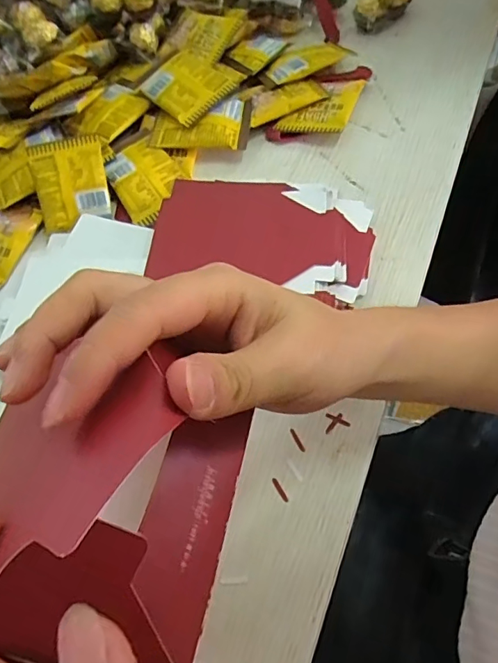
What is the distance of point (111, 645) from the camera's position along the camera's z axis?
10.8 centimetres

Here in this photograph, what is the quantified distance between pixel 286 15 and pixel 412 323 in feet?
1.533

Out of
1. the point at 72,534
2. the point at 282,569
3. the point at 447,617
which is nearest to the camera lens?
the point at 72,534

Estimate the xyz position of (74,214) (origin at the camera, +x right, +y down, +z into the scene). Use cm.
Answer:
(-16.0, -10.7, 44.9)

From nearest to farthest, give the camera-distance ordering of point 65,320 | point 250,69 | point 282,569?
point 65,320
point 282,569
point 250,69

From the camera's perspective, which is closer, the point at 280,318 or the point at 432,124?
the point at 280,318

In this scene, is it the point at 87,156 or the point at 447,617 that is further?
the point at 87,156

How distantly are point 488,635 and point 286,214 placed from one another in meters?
0.322

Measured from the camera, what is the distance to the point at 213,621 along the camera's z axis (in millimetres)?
293

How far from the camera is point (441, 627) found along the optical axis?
0.375 m

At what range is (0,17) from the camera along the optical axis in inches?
20.86

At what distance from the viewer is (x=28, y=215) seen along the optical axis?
1.513 feet

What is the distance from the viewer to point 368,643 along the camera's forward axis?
396 millimetres

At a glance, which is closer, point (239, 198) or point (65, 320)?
point (65, 320)

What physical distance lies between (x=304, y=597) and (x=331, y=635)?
0.153 meters

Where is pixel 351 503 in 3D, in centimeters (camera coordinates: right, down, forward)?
(6.5, 10.9, 31.5)

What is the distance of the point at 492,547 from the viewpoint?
33.7 centimetres

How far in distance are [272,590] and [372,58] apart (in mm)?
502

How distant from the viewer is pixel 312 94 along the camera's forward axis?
48.0cm

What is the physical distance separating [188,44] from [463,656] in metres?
0.580

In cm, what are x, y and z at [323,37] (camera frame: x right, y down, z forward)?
(8.2, -32.8, 54.4)

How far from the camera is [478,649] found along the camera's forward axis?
31.2cm

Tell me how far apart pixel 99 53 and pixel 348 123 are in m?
0.268
